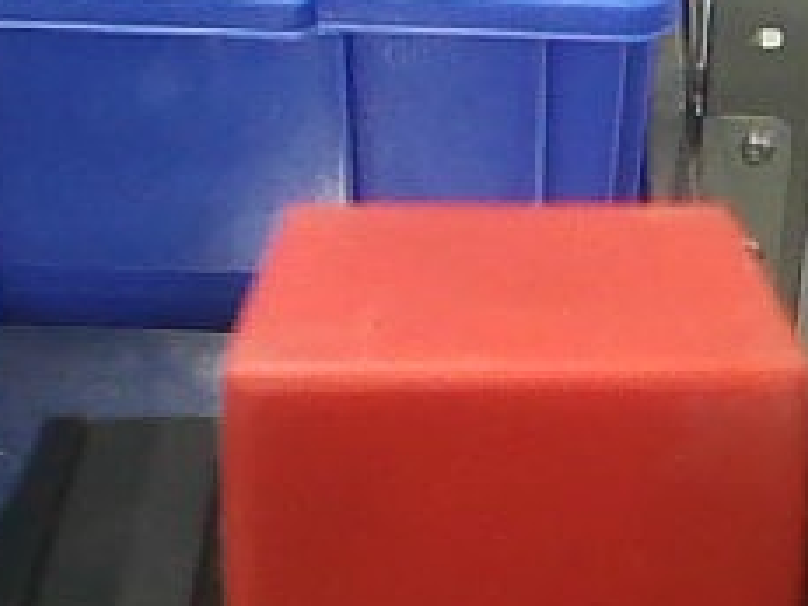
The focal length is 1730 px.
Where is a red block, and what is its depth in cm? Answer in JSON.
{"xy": [519, 443], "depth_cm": 8.9}
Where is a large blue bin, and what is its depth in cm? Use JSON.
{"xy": [309, 40], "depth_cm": 54.5}
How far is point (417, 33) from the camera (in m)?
0.538
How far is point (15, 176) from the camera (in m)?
0.578
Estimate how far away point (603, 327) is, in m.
0.093
